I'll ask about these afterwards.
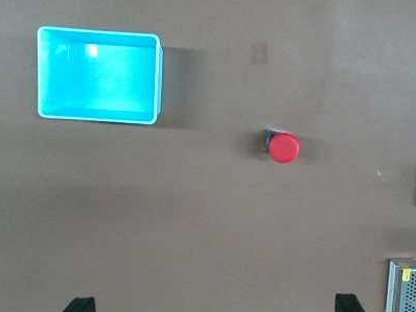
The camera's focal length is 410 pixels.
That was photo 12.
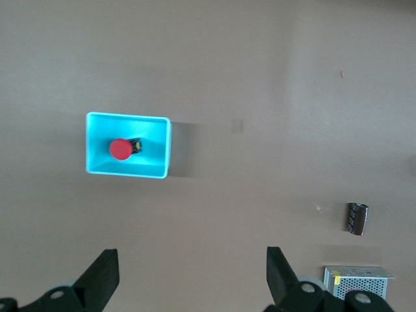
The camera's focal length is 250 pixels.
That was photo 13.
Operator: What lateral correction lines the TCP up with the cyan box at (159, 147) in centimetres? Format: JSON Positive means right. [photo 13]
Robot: {"right_cm": -9.3}
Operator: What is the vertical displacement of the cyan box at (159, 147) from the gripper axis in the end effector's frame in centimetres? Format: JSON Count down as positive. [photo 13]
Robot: {"down_cm": -5.5}
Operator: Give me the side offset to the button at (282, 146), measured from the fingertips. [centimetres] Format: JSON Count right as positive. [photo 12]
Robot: {"right_cm": 5.8}
